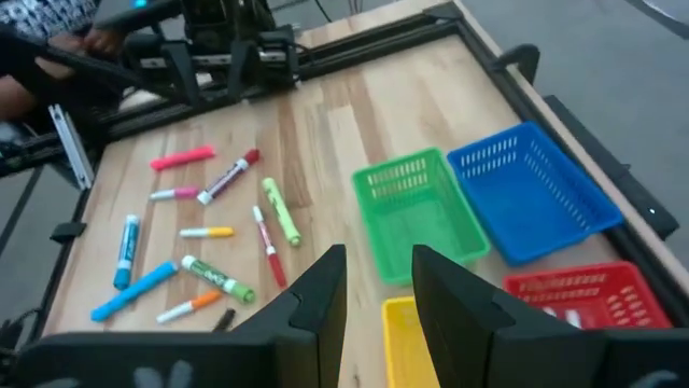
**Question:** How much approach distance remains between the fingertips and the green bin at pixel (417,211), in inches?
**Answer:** 12.5 in

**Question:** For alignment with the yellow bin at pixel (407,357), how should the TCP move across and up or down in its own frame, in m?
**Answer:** 0.052 m right, 0.223 m down

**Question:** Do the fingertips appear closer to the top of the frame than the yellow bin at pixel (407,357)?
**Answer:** yes

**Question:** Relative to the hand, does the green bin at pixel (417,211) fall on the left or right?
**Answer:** right

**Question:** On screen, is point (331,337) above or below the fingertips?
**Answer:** below

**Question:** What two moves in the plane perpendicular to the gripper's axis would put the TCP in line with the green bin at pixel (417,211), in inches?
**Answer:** 3.2 in right, 4.7 in down

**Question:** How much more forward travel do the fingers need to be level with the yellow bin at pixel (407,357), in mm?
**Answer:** 180 mm

